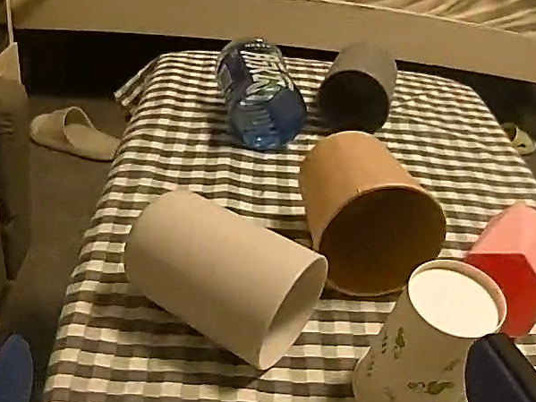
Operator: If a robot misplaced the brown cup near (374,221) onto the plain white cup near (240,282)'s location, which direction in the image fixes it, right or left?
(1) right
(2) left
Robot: 1
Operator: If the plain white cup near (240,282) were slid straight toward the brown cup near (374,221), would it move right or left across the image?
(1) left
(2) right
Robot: 2
